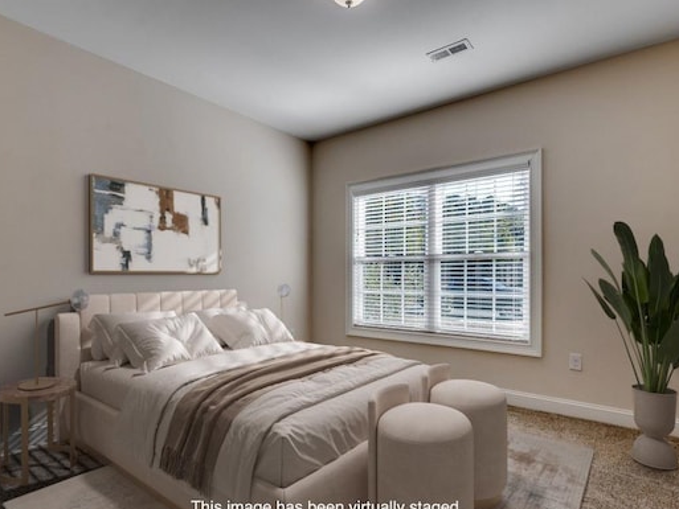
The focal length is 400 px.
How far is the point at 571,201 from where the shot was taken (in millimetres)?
3444

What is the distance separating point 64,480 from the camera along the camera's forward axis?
2.25 meters

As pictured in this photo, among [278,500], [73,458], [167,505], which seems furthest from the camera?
[73,458]

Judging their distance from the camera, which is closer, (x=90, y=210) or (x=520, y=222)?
(x=90, y=210)

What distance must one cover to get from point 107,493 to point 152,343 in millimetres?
865

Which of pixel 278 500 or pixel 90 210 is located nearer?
pixel 278 500

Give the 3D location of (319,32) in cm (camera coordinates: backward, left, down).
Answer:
(-284, 15, -156)

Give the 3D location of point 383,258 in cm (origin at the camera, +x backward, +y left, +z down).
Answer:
(-459, -49, 5)

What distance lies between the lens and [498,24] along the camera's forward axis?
2.79m

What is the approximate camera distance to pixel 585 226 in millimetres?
3377

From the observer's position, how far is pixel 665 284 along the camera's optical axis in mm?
2514

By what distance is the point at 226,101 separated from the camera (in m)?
3.95

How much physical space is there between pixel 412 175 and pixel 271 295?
2.07 meters

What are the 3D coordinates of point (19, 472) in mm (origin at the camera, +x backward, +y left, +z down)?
(-2308, 1922, 1309)

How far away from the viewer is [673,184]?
10.0 feet

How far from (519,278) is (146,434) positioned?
3181mm

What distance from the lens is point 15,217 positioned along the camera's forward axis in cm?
264

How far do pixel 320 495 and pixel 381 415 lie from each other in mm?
420

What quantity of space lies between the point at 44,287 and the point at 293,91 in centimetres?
262

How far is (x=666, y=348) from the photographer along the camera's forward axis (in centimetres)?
243

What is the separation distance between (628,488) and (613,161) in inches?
91.9

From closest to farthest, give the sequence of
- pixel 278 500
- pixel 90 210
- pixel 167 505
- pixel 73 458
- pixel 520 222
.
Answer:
pixel 278 500 → pixel 167 505 → pixel 73 458 → pixel 90 210 → pixel 520 222

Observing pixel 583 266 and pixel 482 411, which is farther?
pixel 583 266
